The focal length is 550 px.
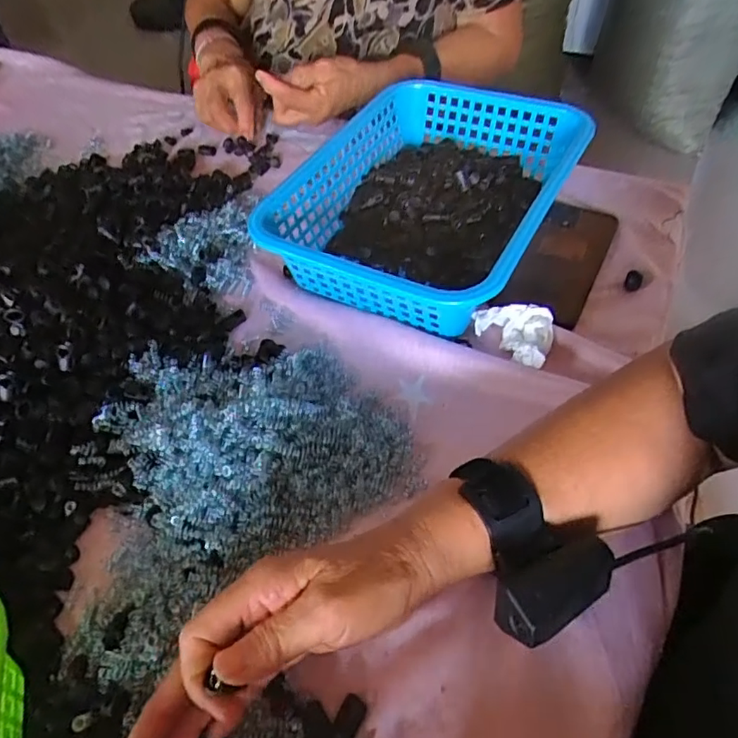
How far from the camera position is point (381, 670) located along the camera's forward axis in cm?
31.5

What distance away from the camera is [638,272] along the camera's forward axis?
49.4 cm

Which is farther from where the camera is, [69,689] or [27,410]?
[27,410]

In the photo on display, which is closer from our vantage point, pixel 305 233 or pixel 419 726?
pixel 419 726

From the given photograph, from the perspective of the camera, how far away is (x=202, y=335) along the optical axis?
18.37 inches

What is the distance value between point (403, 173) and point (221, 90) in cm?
28.3

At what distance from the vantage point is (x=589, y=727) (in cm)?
28.5

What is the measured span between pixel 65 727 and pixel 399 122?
0.59m

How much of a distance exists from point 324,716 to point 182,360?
27.2 cm

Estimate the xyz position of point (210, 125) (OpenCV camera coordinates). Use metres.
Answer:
(-0.194, -0.298, 0.677)

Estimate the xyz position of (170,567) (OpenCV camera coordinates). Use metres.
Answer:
(-0.125, 0.126, 0.349)

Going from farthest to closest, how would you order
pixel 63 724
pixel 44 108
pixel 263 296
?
pixel 44 108, pixel 263 296, pixel 63 724

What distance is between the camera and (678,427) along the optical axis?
1.068ft

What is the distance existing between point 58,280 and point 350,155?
0.949 feet

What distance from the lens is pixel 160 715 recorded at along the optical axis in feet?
0.88

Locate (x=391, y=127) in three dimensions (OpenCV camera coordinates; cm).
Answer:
(2.4, -26.5, 60.6)

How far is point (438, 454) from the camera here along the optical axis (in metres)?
0.40

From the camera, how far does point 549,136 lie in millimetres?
564

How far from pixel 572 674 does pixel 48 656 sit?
11.88 inches

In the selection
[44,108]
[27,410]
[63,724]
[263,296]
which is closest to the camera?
[63,724]

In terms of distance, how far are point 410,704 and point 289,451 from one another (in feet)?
0.55

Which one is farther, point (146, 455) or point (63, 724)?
point (146, 455)

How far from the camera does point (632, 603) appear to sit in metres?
0.31
